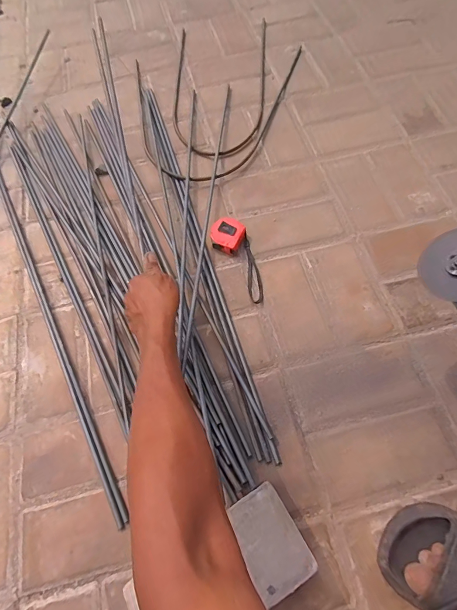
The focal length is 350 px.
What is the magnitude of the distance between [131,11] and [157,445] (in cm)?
129.5

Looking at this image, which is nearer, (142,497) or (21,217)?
(142,497)

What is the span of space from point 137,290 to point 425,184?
2.043 feet

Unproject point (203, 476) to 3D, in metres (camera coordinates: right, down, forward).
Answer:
(-0.020, 0.134, 0.270)

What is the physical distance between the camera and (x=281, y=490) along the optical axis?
482 millimetres

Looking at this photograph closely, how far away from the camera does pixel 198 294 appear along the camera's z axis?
605mm

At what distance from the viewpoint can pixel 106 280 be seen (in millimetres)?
630

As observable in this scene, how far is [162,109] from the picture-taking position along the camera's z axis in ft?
2.76

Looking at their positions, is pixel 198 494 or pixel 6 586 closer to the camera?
pixel 198 494

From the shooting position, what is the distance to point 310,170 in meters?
0.74

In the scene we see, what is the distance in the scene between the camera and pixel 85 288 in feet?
2.10

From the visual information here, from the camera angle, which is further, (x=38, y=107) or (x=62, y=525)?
(x=38, y=107)

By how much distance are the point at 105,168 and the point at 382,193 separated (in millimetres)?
589

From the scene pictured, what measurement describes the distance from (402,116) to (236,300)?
0.59 metres

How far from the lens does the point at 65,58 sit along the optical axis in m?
0.97

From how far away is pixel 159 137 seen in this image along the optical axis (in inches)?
31.16

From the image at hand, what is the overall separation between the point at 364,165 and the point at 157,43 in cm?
68.8

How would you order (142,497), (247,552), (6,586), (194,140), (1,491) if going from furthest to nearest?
(194,140) → (1,491) → (6,586) → (247,552) → (142,497)

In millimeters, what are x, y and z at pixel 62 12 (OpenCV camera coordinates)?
(-510, -901, 1067)

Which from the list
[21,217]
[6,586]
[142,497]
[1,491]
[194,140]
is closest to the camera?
[142,497]

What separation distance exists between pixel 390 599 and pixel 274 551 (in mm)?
166

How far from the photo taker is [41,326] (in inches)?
24.23

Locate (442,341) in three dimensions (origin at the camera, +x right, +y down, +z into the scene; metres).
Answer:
(0.349, 0.060, 0.565)
